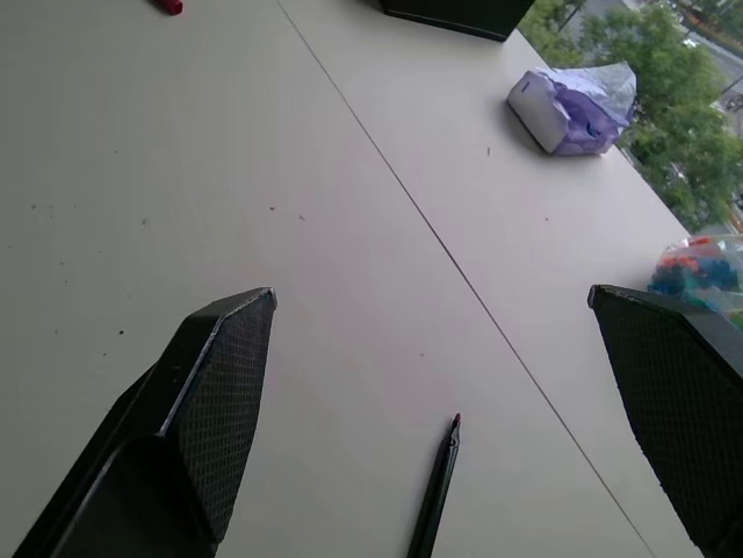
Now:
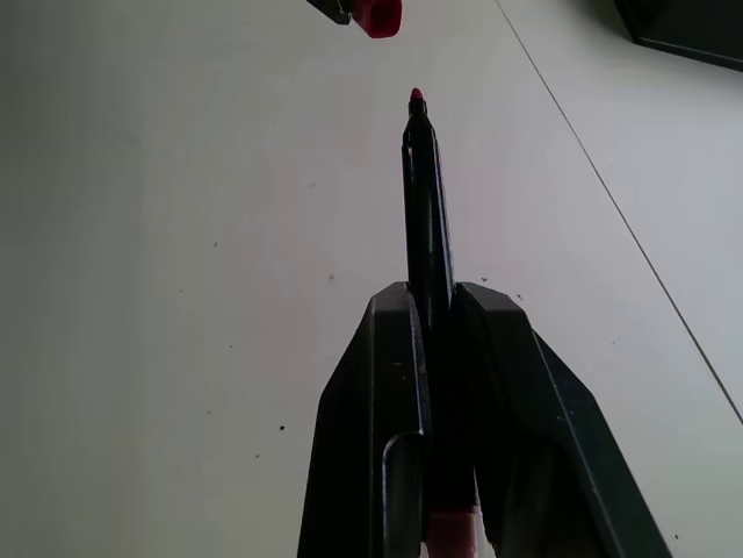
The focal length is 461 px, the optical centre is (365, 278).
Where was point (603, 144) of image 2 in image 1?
[360, 98]
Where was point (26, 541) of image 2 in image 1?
out of view
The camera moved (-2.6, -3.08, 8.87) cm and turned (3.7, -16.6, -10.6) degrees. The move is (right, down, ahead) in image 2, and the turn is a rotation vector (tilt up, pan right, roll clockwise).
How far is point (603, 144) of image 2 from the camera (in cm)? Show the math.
Match in image 1: (360, 98)
Lens distortion: small
Corrected for the turn = (360, 98) rotated by (-3.7, 16.6, 10.6) degrees = (527, 138)
Parallax in x = 527 - 603 = -76 px
Pixels from centre = 527 - 365 = 162 px
Depth = (focal length * move right - pixels from centre * move ahead) / parallax = (461 * (-2.6) - 162 * 8.87) / (-76) = (-1198.6 - 1436.94) / (-76) = -2635.54 / (-76) = 34.7 cm
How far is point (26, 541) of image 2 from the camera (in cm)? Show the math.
Match in image 1: out of view, so can't triangulate
Estimated depth ~ 13.7 cm
